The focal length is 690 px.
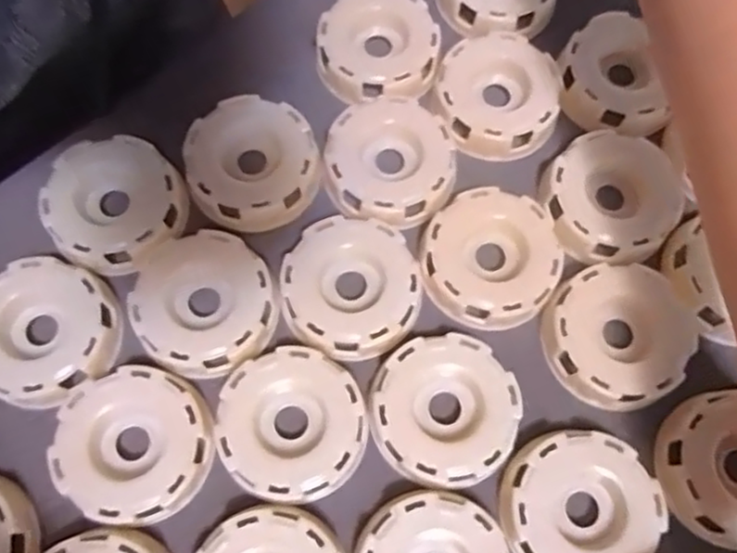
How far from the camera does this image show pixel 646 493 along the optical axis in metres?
0.293

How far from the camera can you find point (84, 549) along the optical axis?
0.282m

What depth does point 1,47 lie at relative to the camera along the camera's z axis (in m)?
0.284

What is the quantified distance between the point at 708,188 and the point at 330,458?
18.2 cm

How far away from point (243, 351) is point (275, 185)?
8.2 centimetres

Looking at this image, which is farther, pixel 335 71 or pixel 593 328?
pixel 335 71

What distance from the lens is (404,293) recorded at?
31.9 centimetres

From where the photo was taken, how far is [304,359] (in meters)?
0.308

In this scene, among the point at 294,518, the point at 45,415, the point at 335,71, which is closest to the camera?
the point at 294,518

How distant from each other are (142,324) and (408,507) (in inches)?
5.61

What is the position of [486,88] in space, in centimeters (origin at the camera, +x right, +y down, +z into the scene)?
(6.3, -10.1, 37.1)

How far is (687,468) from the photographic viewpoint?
299 mm

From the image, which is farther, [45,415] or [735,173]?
[45,415]

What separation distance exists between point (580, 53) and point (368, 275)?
16.5 centimetres

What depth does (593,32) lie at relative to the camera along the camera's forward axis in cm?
37.0

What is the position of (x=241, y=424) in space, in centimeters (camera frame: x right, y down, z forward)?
(-5.5, 6.4, 29.8)

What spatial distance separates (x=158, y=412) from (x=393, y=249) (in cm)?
12.8

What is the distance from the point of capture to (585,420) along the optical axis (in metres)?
0.320

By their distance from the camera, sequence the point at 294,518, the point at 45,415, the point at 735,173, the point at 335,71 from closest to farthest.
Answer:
the point at 735,173
the point at 294,518
the point at 45,415
the point at 335,71

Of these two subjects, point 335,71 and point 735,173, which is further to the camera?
point 335,71

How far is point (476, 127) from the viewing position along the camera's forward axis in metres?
0.351

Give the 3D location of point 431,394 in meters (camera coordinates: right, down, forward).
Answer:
(0.029, 0.054, 0.313)
